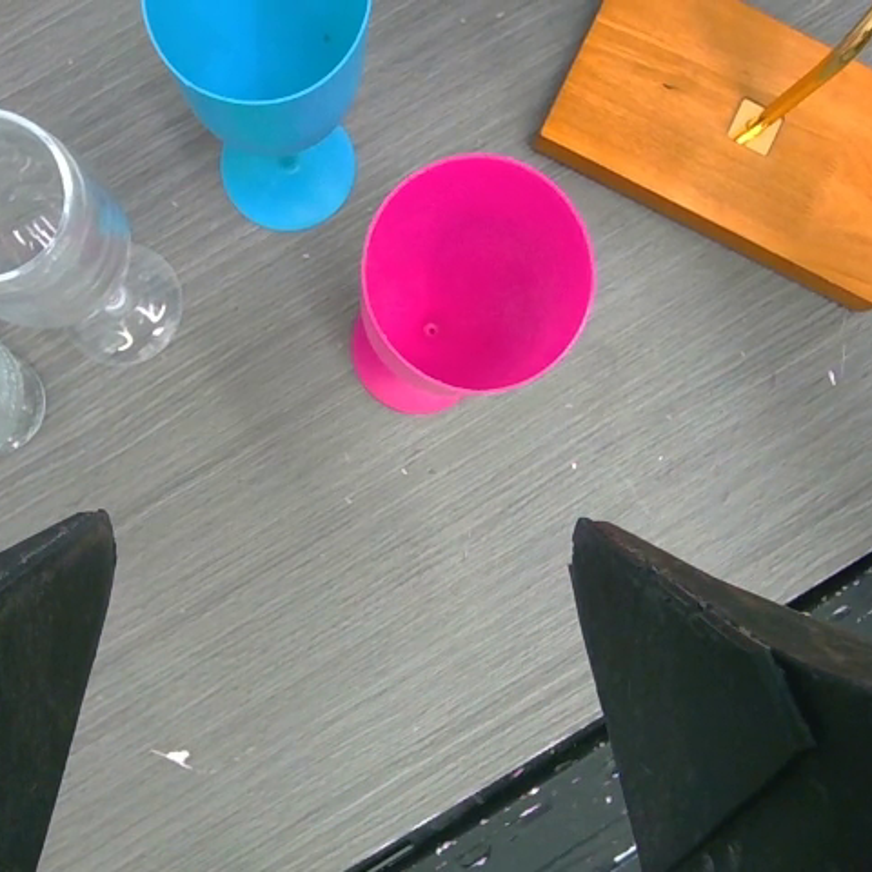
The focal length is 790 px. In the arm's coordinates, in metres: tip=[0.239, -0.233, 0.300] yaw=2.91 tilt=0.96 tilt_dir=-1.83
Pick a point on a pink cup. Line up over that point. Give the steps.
Pink cup: pixel (475, 273)
Going straight down, the gripper lands at: (325, 517)
Error right in the picture ≈ 0.065 m
Error up in the picture ≈ 0.109 m
Picture right, in the arm's axes = (cos(yaw), sin(yaw)) = (cos(2.91), sin(2.91)) = (-0.973, 0.230)
Picture up, in the arm's axes = (-sin(yaw), cos(yaw)) = (-0.230, -0.973)
Move = error right · picture right + error up · picture up = 0.065 · (-0.973, 0.230) + 0.109 · (-0.230, -0.973) = (-0.088, -0.091) m
Goal = tip + move = (0.239, -0.233) + (-0.088, -0.091) = (0.151, -0.324) m
Length of the move = √((-0.088)² + (-0.091)²) = 0.127 m
Lined up already (within 0.02 m)? 0.127 ≥ 0.02, so no
